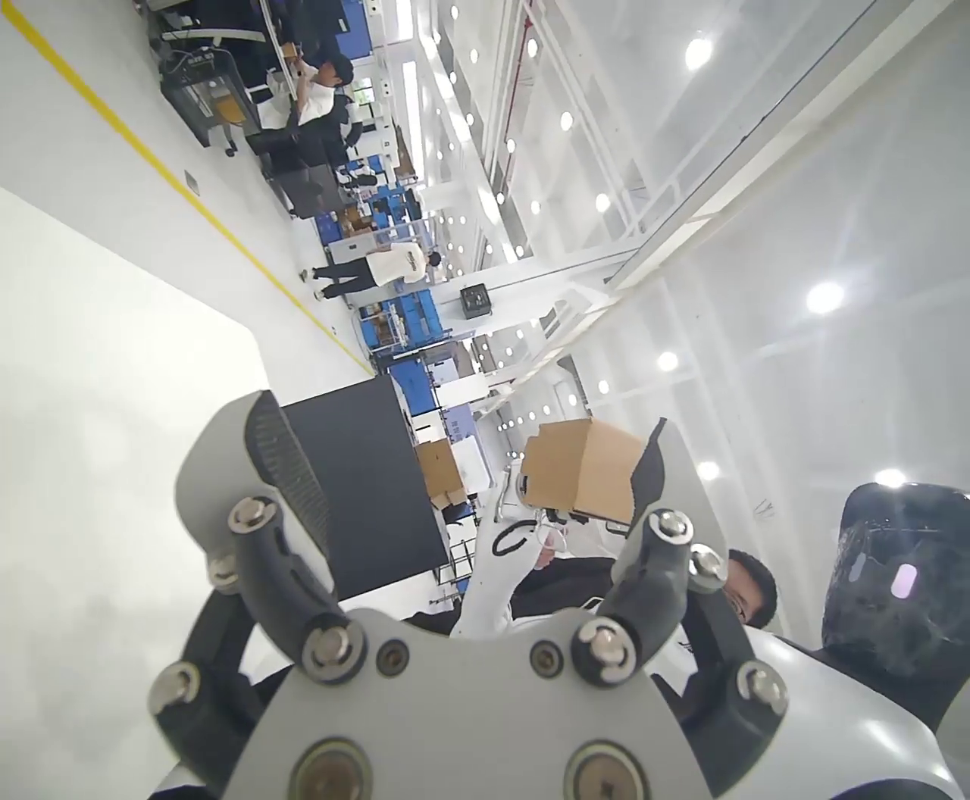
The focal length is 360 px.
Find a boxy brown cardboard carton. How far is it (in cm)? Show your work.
Position in the image: (577, 465)
Opposite edges: (573, 510), (591, 420)
Size in pixels = sqrt((591 - 573)^2 + (510 - 420)^2) = 92 px
Real size ≈ 7.9 cm
Depth = focal length * real size / size in pixels = 360 * 7.9 / 92 = 30.9 cm
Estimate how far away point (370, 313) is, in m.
6.410
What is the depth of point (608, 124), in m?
4.319
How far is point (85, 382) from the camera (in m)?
0.365
